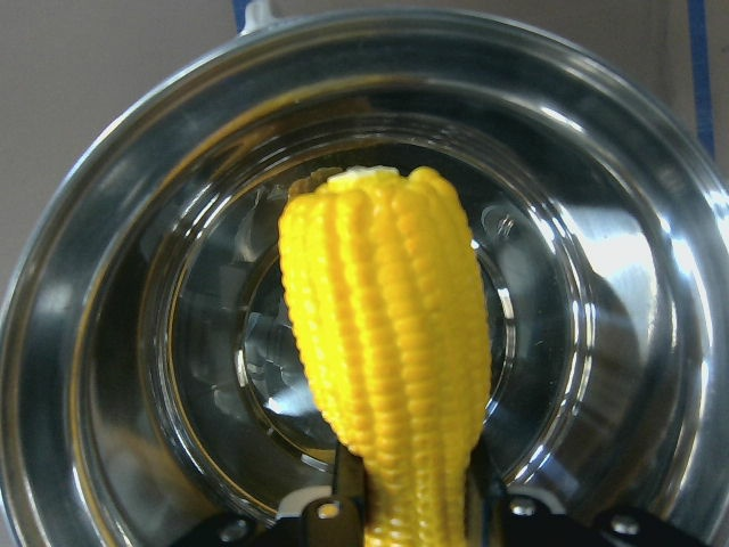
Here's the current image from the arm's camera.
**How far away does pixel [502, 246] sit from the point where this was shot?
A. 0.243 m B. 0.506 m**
A. 0.243 m

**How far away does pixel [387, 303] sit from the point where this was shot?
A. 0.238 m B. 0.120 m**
B. 0.120 m

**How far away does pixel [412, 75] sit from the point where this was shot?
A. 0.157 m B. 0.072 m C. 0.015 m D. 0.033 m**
A. 0.157 m

